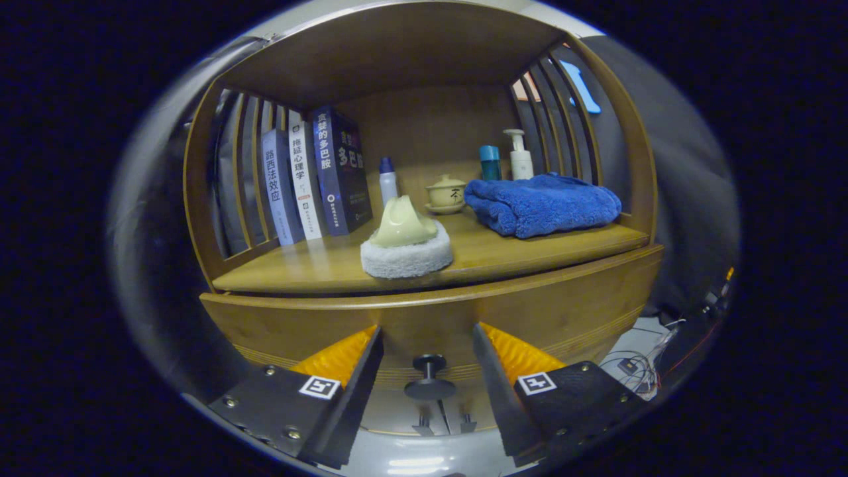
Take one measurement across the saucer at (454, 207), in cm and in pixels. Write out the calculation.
Real size ≈ 6.4 cm
Edge pixels: (426, 208), (461, 208)
Size in pixels = 461 - 426 = 35 px
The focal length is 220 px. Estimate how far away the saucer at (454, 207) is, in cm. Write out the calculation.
Distance = focal length * real size / size in pixels = 220 * 6.4 / 35 = 40.2 cm
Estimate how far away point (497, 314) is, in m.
0.139
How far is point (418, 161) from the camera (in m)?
0.455
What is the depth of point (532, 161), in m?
0.395
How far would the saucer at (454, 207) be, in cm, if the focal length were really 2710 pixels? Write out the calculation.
Distance = focal length * real size / size in pixels = 2710 * 6.4 / 35 = 495.5 cm
